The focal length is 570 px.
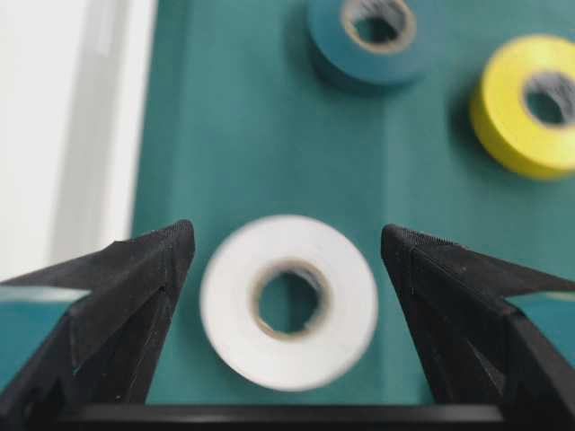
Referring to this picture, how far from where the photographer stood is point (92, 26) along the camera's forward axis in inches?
11.42

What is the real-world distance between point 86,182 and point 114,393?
16.1 cm

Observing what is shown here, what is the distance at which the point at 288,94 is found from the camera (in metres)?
0.295

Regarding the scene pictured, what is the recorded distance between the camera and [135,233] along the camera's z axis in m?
0.266

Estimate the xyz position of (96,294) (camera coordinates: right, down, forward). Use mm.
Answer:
(-33, 15, 105)

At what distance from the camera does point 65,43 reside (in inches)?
11.25

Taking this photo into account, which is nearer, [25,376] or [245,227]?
[25,376]

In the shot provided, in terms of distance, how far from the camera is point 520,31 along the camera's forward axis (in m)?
0.325

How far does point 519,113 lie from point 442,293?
0.645ft

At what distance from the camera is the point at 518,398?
89 millimetres

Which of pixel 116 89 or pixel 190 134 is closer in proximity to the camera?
pixel 116 89

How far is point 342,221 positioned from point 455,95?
0.318 ft

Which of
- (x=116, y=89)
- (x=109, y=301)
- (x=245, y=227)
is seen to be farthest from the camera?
(x=245, y=227)

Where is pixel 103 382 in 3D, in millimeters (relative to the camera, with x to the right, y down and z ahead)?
(-39, 38, 127)

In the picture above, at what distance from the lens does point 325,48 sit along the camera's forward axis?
0.940 feet

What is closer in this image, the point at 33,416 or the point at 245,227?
the point at 33,416

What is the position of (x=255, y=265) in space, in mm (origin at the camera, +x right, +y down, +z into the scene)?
(-10, 23, 251)

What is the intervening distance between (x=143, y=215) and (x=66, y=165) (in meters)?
0.043

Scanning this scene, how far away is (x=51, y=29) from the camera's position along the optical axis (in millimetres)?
287

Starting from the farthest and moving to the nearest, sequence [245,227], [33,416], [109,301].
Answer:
[245,227] > [109,301] > [33,416]

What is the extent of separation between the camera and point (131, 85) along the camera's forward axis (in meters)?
0.236

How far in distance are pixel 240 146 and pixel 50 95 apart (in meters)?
0.095

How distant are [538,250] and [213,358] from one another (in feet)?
0.558
